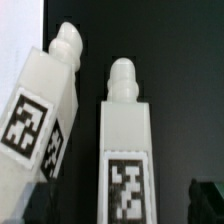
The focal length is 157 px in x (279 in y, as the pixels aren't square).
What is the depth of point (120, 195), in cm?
8.4
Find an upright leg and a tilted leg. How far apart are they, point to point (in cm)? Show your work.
Upright leg: pixel (125, 150), depth: about 9.2 cm
Tilted leg: pixel (40, 110), depth: about 9.6 cm
Difference in the image plane: about 5.3 cm
Depth difference = 9.6 - 9.2 = 0.4 cm
Straight-line distance = sqrt(difference in the image plane^2 + depth difference^2) = sqrt(5.3^2 + 0.4^2) = 5.3 cm
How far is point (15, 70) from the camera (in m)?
0.14
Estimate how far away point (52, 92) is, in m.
0.10
